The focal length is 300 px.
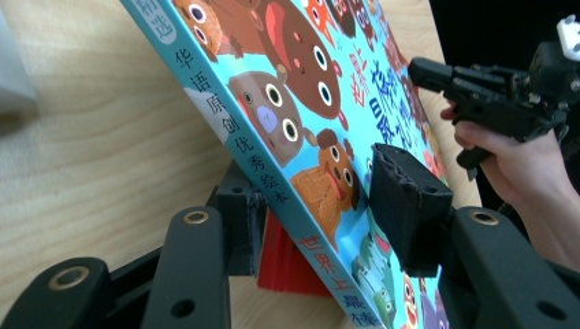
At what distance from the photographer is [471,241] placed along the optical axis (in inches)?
2.50

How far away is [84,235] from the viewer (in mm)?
106

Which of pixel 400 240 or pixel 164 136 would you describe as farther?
pixel 164 136

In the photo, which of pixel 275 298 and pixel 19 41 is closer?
pixel 19 41

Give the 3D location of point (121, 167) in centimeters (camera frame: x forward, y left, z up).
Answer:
(11.8, 6.8, -0.1)

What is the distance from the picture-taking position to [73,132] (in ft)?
0.357

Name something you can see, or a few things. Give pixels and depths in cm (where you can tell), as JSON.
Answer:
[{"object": "picture book", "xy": [287, 137]}, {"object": "red book", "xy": [287, 267], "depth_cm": 15.7}]

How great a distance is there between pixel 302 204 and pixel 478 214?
0.142 feet

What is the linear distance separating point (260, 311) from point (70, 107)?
4.97 inches

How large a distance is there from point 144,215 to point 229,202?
0.217 feet

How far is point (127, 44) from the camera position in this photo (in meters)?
0.127

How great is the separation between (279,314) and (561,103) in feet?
0.931

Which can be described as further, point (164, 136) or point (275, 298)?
point (275, 298)

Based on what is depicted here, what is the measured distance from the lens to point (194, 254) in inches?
2.37

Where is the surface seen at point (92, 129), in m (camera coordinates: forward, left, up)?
(0.113, 0.076, 0.013)

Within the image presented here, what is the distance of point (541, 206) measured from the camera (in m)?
0.315

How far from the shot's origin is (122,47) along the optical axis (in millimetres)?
126

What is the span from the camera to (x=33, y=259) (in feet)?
0.314
